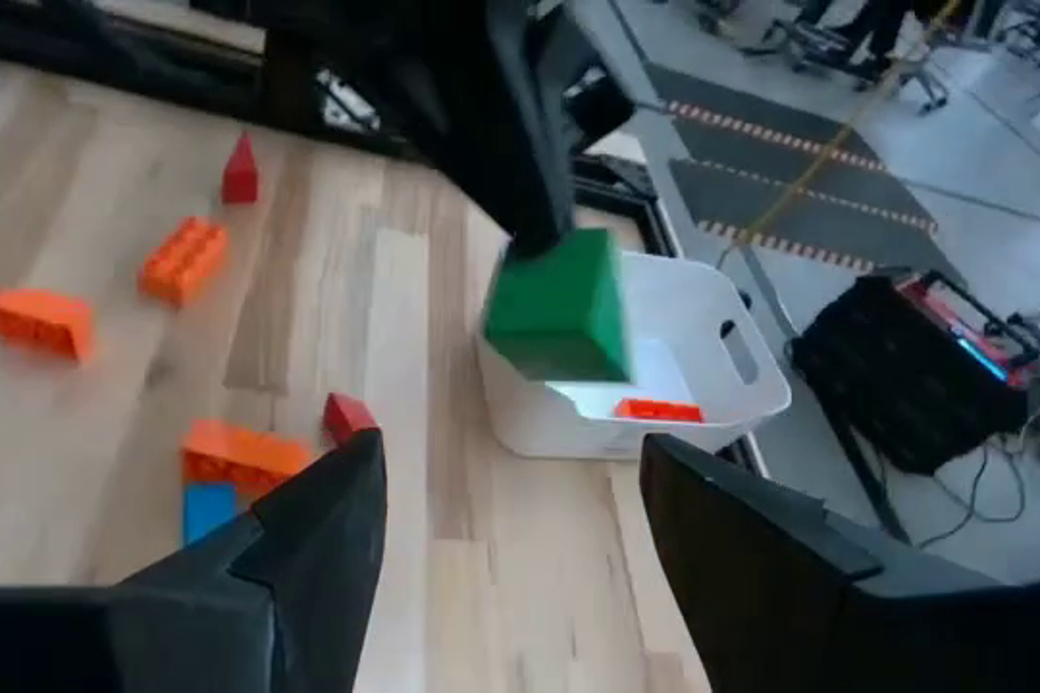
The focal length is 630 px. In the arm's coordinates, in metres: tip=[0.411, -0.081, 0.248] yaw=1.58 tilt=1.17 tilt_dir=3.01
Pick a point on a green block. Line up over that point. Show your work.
Green block: pixel (553, 328)
Where the gripper would land: below the picture
Offset right in the picture ≈ 0.014 m
Offset up in the picture ≈ 0.046 m
Picture right, in the arm's axes = (cos(yaw), sin(yaw)) = (cos(1.58), sin(1.58)) = (-0.009, 1.000)
Picture up, in the arm's axes = (-sin(yaw), cos(yaw)) = (-1.000, -0.009)
Move = offset right × picture right + offset up × picture up = 0.014 × (-0.009, 1.000) + 0.046 × (-1.000, -0.009) = (-0.046, 0.014) m
Goal = tip + move = (0.411, -0.081) + (-0.046, 0.014) = (0.365, -0.067) m
Distance to move = √((-0.046)² + 0.014²) = 0.048 m
Lined up before moving (within 0.02 m)? 0.048 ≥ 0.02, so no
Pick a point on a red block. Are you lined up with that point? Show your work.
Red block: pixel (241, 179)
Where the gripper would land: below the picture
Offset right in the picture ≈ -0.125 m
Offset up in the picture ≈ 0.374 m
Picture right, in the arm's axes = (cos(yaw), sin(yaw)) = (cos(1.58), sin(1.58)) = (-0.009, 1.000)
Picture up, in the arm's axes = (-sin(yaw), cos(yaw)) = (-1.000, -0.009)
Move = offset right × picture right + offset up × picture up = -0.125 × (-0.009, 1.000) + 0.374 × (-1.000, -0.009) = (-0.373, -0.128) m
Goal = tip + move = (0.411, -0.081) + (-0.373, -0.128) = (0.038, -0.209) m
Distance to move = √((-0.373)² + (-0.128)²) = 0.394 m
Lined up (within 0.02 m)? 0.394 ≥ 0.02, so no
